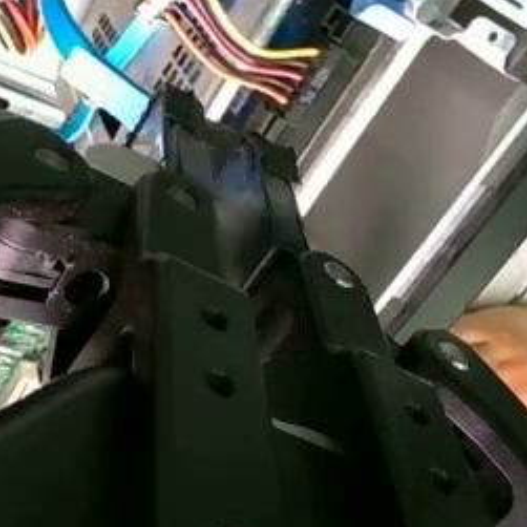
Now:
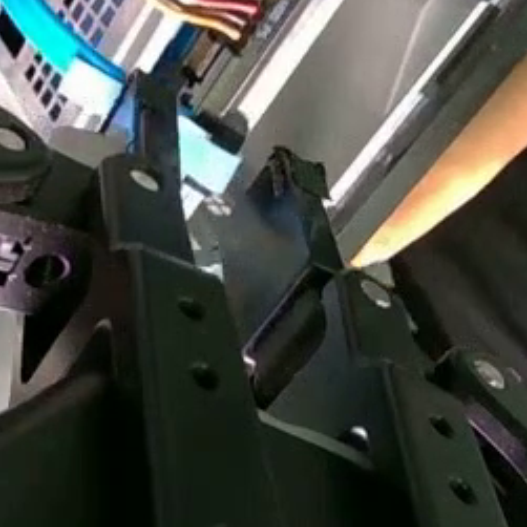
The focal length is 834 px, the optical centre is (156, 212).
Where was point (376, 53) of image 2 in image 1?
[452, 157]
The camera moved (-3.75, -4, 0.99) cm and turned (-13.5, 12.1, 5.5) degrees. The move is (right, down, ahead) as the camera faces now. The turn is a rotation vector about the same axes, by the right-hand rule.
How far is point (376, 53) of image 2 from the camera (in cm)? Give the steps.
Same point in image 1: (452, 157)
Lens distortion: small
With the camera's turn undone = (452, 157) rotated by (13.5, -12.1, -5.5) degrees = (258, -60)
Disparity in x = 258 − 376 = -118 px
Pixels from centre = 258 − 156 = 102 px
Depth = (focal length × move right − pixels from centre × move ahead) / disparity = (834 × (-3.75) − 102 × 0.99) / (-118) = (-3127.5 − 100.98) / (-118) = -3228.48 / (-118) = 27.4 cm
